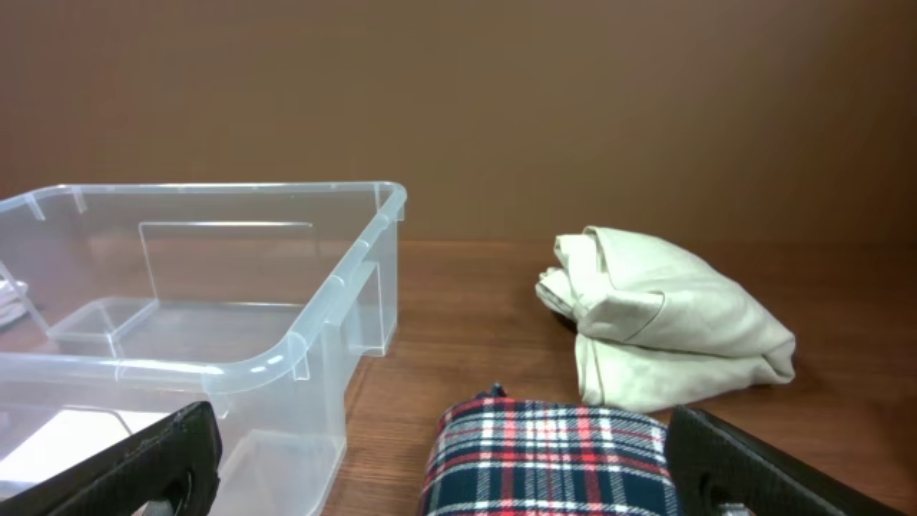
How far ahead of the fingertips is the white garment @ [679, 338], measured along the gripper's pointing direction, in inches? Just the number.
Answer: 8.4
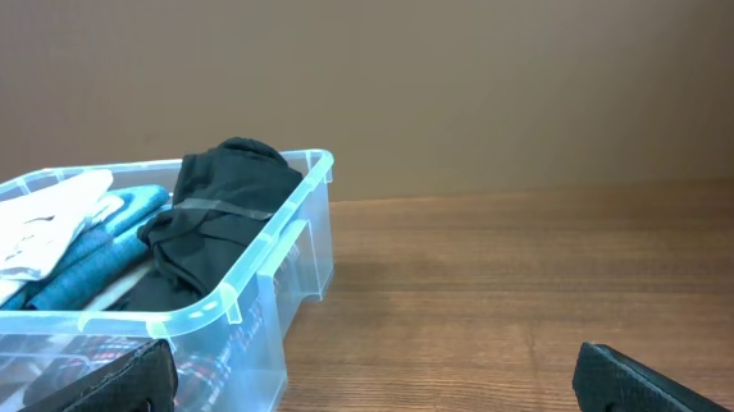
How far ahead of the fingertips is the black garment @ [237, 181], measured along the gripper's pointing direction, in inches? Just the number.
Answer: 11.2
